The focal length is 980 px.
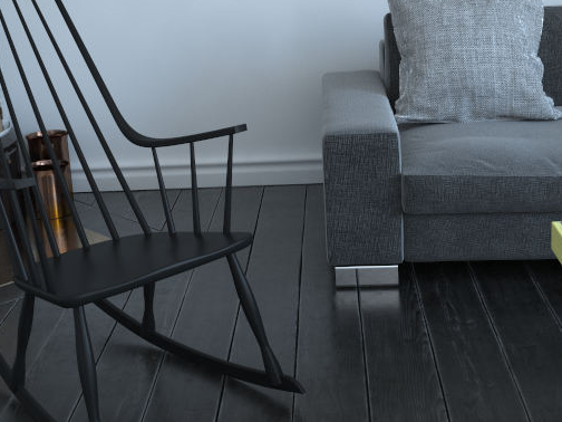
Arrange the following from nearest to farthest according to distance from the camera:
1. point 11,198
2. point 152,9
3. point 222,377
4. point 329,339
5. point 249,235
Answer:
point 11,198, point 249,235, point 222,377, point 329,339, point 152,9

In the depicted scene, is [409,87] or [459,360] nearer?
[459,360]

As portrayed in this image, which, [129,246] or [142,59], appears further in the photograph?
[142,59]

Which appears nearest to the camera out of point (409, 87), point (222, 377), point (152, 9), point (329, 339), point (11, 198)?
point (11, 198)

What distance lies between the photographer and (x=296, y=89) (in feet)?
13.0

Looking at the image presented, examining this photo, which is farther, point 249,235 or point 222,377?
point 222,377

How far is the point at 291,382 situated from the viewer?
2.32m

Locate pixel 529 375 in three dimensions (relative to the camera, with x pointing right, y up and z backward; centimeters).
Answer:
(59, -39, -243)

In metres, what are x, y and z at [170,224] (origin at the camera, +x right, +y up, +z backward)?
(-0.28, -0.03, -2.47)

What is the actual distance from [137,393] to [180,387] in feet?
0.34

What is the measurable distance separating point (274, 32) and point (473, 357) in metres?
1.81

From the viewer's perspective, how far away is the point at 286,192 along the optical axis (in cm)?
397

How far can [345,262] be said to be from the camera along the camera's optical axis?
116 inches

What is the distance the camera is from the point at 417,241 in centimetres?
292

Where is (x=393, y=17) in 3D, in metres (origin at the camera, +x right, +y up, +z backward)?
(0.38, 0.66, -3.35)

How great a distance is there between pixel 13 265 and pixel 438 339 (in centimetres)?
111

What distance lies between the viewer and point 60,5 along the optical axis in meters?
2.55

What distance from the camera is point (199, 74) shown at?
13.0 feet

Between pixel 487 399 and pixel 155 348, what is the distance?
0.87 meters

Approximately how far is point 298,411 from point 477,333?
2.00ft

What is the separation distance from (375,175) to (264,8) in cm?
127

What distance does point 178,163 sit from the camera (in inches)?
160

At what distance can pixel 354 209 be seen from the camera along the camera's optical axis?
289cm
